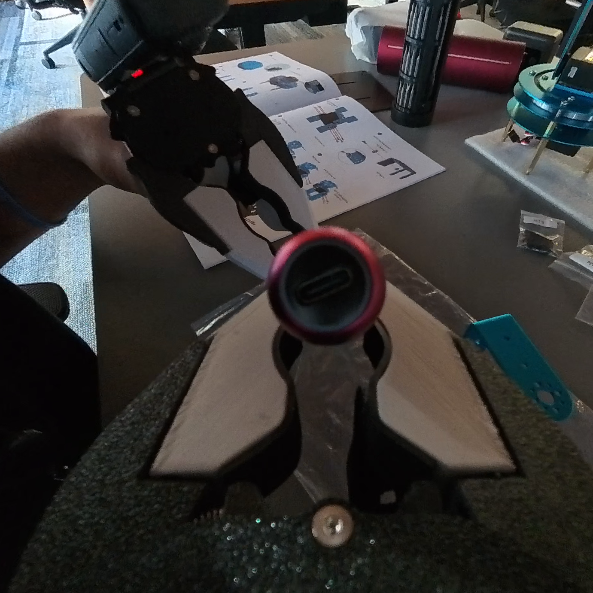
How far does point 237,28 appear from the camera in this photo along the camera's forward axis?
3.461 feet

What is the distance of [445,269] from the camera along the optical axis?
290 millimetres

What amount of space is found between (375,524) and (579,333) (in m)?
0.281

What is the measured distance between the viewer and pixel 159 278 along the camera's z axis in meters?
0.308

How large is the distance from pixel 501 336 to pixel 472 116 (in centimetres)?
39.9

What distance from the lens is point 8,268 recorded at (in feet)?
4.666

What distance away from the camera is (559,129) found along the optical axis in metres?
0.322

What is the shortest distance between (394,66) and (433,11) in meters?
0.171

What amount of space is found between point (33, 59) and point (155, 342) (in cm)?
344.5

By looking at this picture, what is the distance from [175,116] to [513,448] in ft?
0.763

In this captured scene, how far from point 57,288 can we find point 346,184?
388mm

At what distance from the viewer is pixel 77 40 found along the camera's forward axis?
0.193m

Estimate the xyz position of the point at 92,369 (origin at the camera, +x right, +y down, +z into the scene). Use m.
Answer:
(-0.142, 0.053, 0.266)

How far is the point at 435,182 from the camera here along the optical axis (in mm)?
368

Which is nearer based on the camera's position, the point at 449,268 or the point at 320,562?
the point at 320,562

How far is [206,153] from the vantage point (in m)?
0.221

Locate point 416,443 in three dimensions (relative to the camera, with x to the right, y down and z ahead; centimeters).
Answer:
(2.4, 2.9, 6.4)

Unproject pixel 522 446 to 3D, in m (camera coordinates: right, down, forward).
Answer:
(0.044, 0.029, 0.061)

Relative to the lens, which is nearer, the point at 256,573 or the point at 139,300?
the point at 256,573

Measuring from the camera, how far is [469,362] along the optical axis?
8.1 centimetres
